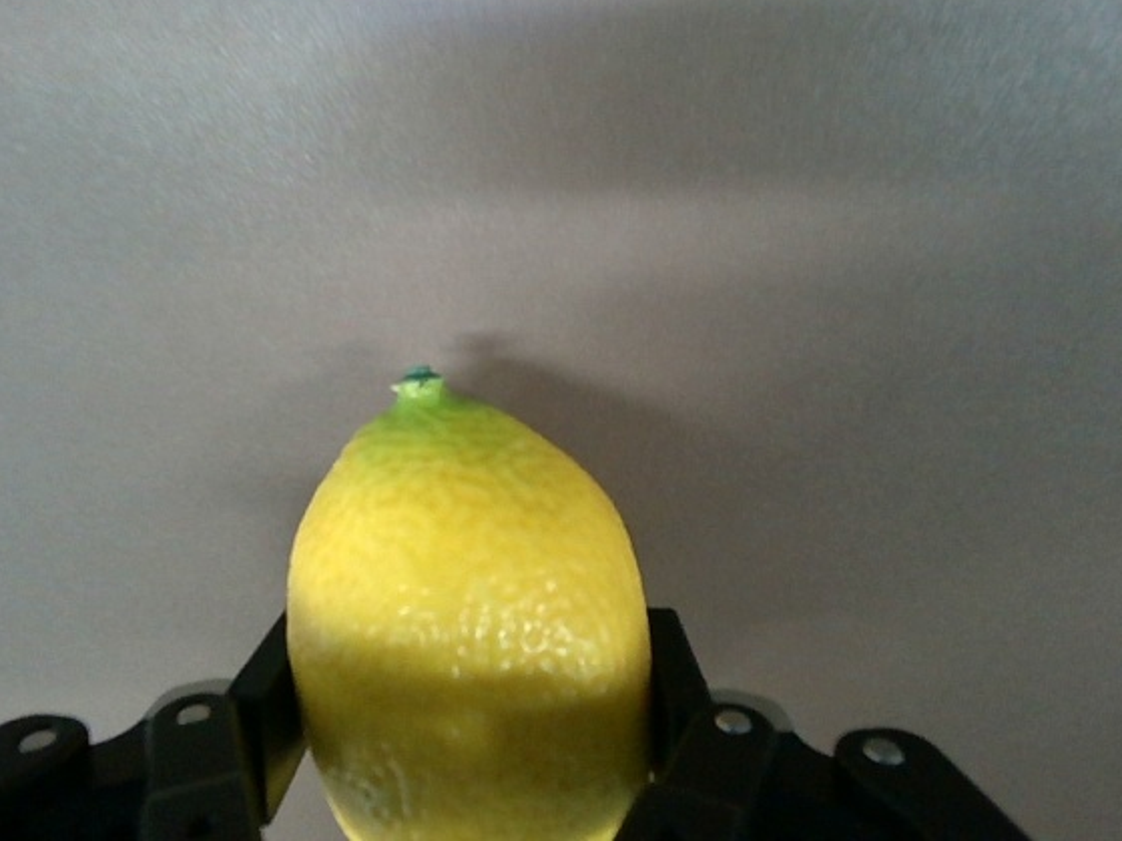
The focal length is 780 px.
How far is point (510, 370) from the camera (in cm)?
15.8
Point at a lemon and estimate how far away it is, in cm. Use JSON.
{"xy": [470, 645], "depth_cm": 11.4}
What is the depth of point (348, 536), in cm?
12.4
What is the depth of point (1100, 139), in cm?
13.9
